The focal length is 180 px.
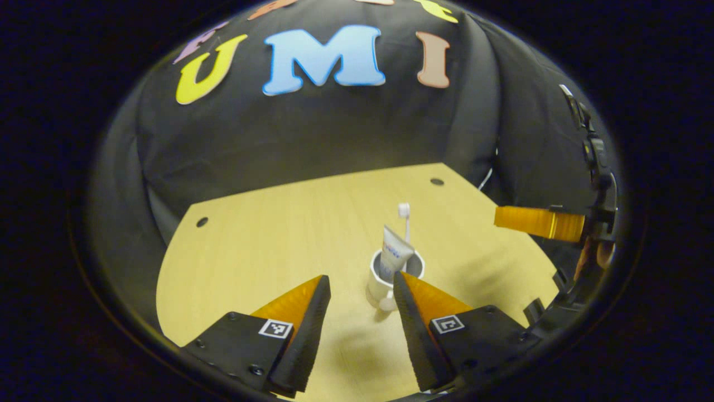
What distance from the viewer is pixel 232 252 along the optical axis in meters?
0.370

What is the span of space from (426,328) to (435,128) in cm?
67.3

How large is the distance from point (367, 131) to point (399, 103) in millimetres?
158

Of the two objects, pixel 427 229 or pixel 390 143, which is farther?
pixel 390 143

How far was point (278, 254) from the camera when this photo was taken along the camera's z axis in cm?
37.8

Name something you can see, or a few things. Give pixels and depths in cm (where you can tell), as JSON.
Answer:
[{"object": "tabletop", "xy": [268, 240], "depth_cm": 41.5}, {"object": "paste", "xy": [394, 254]}, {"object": "cup", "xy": [385, 279]}, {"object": "brush", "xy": [404, 209]}]

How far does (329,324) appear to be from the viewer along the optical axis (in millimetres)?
247

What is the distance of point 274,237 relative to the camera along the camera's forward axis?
16.72 inches

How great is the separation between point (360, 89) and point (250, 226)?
1.896 feet

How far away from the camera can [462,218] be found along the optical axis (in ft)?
1.543

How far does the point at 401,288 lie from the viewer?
0.121 meters

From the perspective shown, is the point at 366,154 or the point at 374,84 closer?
the point at 374,84

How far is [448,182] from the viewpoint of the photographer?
2.061 feet

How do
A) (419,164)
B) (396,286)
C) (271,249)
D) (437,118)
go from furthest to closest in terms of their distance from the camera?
(419,164) > (437,118) > (271,249) > (396,286)

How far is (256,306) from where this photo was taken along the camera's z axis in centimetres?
26.0

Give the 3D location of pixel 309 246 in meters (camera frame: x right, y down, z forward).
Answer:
(-0.114, 0.120, 0.406)

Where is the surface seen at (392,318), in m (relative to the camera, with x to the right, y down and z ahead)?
(0.066, 0.242, 0.256)

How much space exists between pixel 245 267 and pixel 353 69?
2.198 ft
